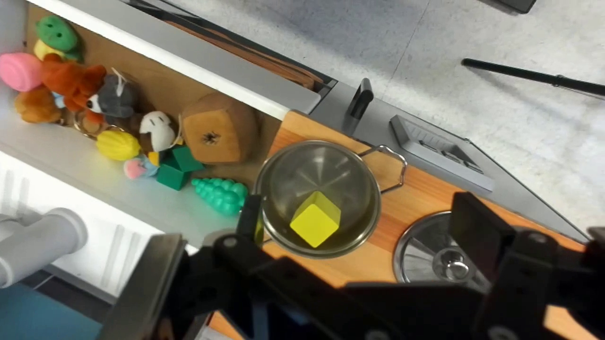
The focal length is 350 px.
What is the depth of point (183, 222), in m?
0.37
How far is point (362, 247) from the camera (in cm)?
31.0
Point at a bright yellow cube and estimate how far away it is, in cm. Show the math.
Position in the image: (315, 221)
Endpoints: (300, 237), (332, 202)
Size in pixels = sqrt((332 - 300)^2 + (237 - 202)^2) = 47 px
Physical size ≈ 3.9 cm
Depth = focal length * physical size / size in pixels = 350 * 3.9 / 47 = 29.0 cm
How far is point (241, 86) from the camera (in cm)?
29.6
